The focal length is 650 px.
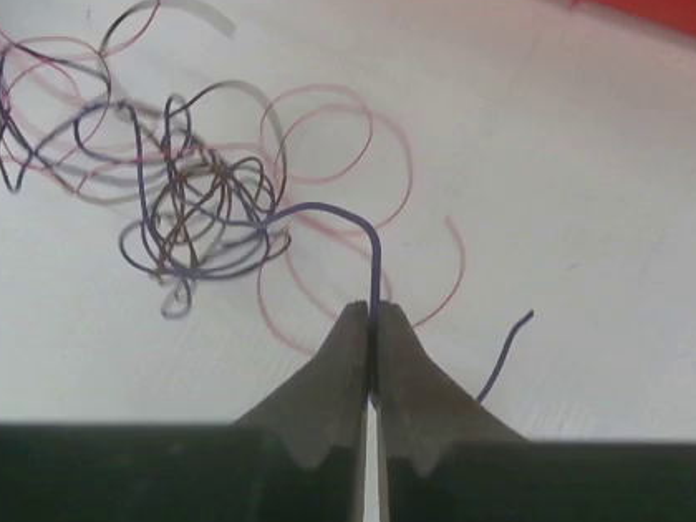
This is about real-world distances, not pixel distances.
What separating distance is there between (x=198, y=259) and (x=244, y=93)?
0.382ft

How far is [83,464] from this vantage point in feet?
0.108

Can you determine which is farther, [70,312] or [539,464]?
[70,312]

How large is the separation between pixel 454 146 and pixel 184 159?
17.7 cm

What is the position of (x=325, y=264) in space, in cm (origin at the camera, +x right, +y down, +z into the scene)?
(-1.3, 0.2, 39.6)

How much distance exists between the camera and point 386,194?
1.311 feet

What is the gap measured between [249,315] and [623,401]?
220mm

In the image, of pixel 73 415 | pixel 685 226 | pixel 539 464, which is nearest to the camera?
pixel 539 464

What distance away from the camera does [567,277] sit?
1.209ft

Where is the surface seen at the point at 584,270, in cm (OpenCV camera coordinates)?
(13.7, 0.6, 36.8)

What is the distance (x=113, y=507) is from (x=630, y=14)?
0.442 meters

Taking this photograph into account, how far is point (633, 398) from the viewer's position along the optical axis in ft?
1.137

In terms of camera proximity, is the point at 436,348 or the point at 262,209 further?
the point at 262,209

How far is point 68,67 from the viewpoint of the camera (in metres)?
0.465

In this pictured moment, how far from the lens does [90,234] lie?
42.9 cm

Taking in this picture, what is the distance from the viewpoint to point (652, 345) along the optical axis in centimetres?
35.1

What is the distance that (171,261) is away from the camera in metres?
0.414

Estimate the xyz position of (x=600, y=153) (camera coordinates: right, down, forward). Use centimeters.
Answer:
(15.3, -6.5, 38.3)

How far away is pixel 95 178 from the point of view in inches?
17.27

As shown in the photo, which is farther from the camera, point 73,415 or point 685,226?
point 73,415

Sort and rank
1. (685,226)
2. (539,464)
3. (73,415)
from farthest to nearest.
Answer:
(73,415) → (685,226) → (539,464)

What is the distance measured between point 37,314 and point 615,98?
0.389 meters

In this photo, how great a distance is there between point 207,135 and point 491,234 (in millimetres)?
197
